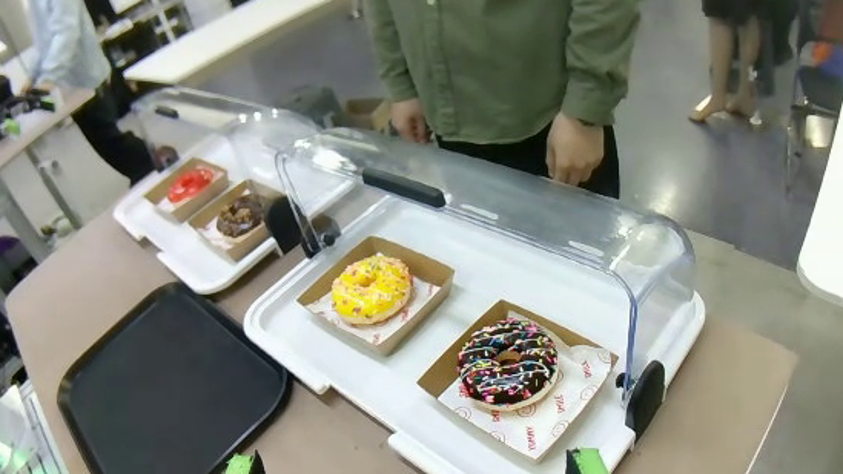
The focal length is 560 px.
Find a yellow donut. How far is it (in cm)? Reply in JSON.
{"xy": [373, 289], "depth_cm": 61.1}
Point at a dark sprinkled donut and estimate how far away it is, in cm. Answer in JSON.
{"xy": [505, 365], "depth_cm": 50.2}
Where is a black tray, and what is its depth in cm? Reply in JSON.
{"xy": [171, 391], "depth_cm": 61.1}
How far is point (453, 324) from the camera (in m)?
0.60
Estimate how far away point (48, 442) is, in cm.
73.2
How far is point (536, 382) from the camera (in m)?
0.49
